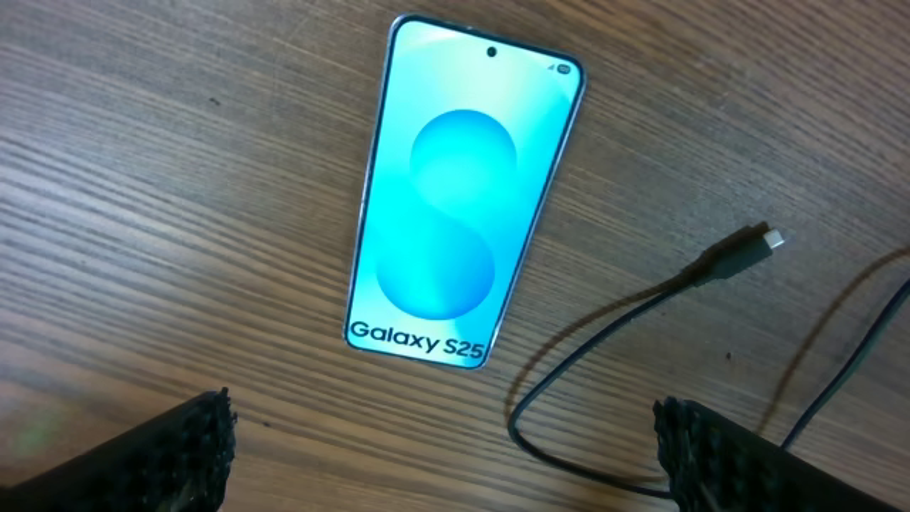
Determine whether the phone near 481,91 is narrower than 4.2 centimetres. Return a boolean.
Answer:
false
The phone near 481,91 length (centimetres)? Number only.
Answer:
14.4
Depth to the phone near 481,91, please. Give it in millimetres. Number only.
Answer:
167
